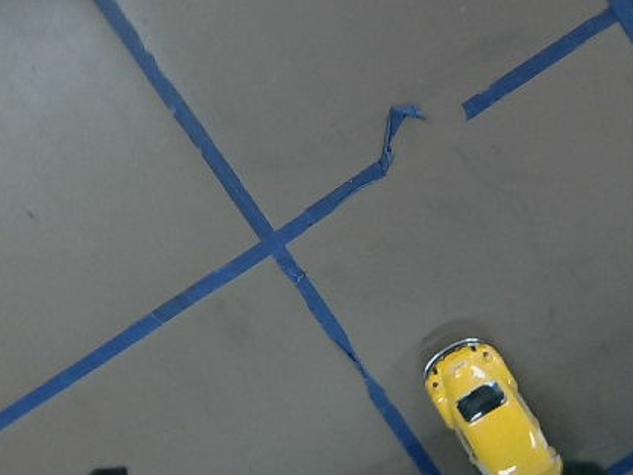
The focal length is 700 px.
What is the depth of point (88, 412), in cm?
43.7
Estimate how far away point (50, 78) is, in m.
0.410
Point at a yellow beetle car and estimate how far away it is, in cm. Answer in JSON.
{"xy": [472, 387], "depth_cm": 40.0}
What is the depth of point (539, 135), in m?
0.408
